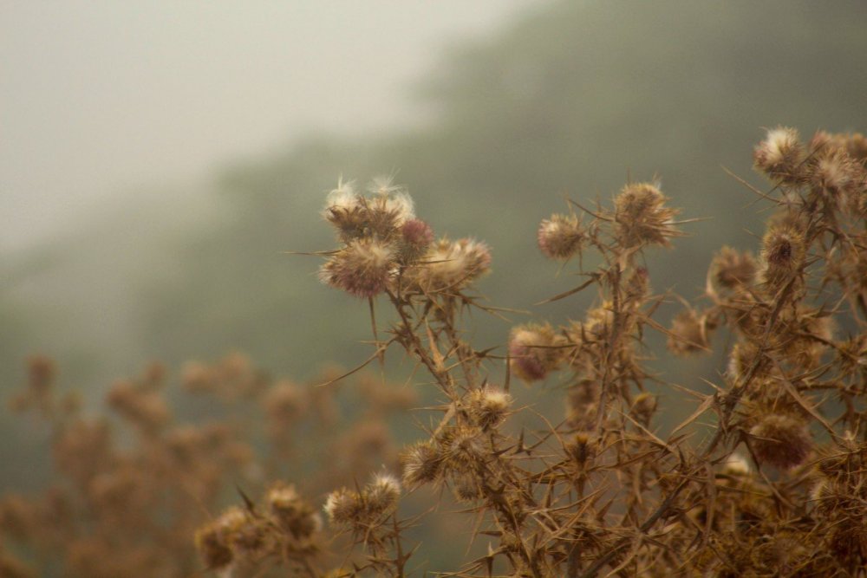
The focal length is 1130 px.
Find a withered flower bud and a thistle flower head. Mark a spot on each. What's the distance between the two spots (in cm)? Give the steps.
Withered flower bud: pixel (360, 269), depth ~ 43.0 cm
Thistle flower head: pixel (368, 211), depth ~ 45.3 cm
Gap in the image plane ~ 2.3 cm
Depth gap = 45.3 - 43.0 = 2.3 cm
Distance = sqrt(gap in the image plane**2 + depth gap**2) = sqrt(2.3**2 + 2.3**2) = 3.3 cm
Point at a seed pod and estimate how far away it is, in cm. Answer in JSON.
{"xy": [535, 351], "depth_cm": 49.0}
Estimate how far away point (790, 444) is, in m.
0.455
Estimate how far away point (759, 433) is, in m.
0.456
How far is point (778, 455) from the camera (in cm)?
46.2
